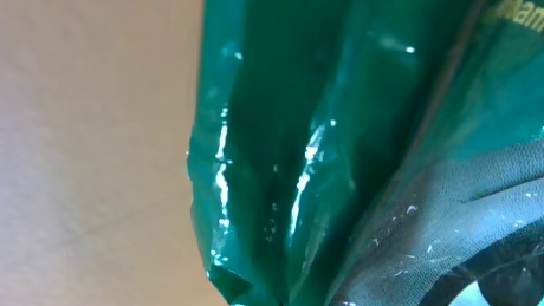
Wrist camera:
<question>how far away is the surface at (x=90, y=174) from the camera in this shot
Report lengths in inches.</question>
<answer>Approx. 7.2 in</answer>
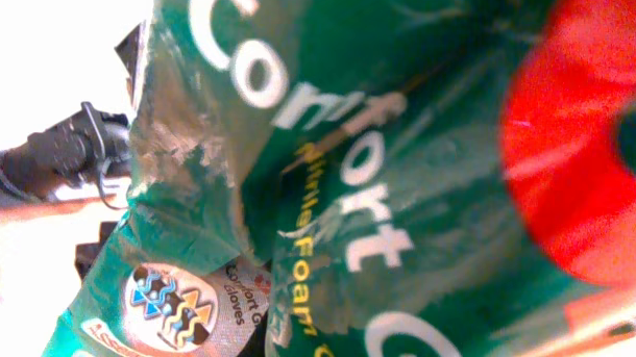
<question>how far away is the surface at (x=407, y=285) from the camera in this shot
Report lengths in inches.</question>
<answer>Approx. 2.1 in</answer>
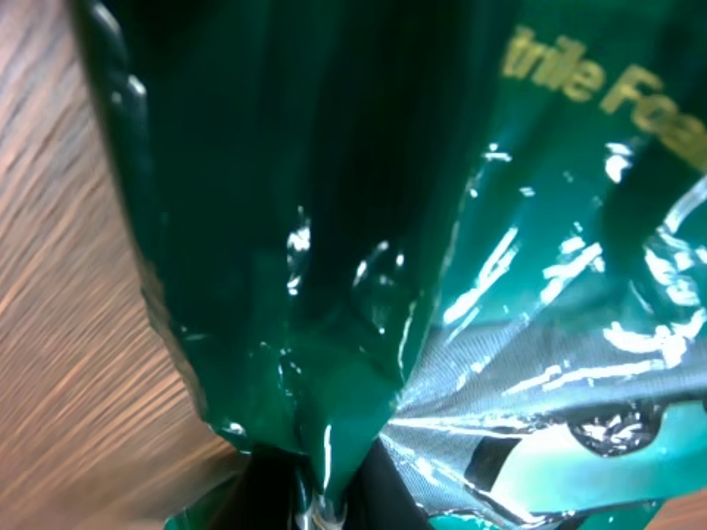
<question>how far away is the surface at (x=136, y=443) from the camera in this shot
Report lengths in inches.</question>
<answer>Approx. 4.0 in</answer>
